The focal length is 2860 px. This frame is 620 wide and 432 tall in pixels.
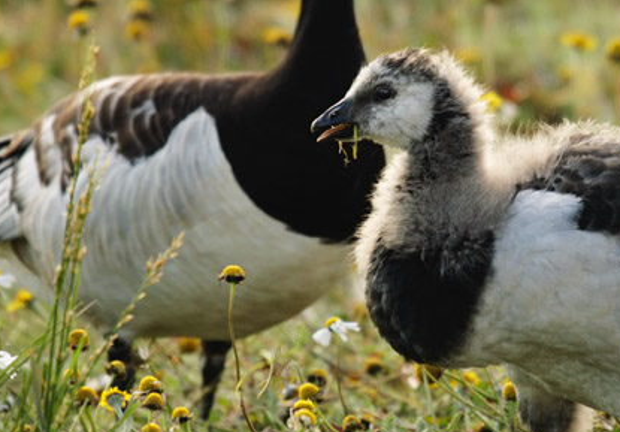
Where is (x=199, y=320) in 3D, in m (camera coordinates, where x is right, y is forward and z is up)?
(-0.39, 10.07, -0.37)

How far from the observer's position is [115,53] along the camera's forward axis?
15.6 metres

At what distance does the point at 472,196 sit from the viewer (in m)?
7.66

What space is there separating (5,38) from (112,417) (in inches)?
293

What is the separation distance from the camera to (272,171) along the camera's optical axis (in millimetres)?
9715

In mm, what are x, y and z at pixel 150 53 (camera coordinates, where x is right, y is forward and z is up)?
(-832, 14933, 849)

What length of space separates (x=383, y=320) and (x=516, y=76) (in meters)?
7.96

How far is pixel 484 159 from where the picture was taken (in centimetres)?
797

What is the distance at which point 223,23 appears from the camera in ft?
53.1

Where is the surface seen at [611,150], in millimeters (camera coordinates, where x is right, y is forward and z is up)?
(849, 8025, 185)

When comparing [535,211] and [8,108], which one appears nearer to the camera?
[535,211]

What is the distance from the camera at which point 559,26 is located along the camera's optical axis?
1630 centimetres

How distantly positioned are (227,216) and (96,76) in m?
5.54

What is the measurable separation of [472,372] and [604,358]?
109 inches

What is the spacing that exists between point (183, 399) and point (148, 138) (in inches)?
42.3

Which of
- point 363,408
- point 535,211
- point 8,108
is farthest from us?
point 8,108

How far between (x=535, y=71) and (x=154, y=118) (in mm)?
5532

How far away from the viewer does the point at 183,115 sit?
10249mm

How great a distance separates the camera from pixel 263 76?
10142 millimetres

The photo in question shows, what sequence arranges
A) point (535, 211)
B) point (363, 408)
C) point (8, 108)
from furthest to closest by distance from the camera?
point (8, 108), point (363, 408), point (535, 211)

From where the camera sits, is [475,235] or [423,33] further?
[423,33]

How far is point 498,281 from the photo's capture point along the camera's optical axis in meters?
7.31

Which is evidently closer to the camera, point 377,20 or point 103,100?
point 103,100
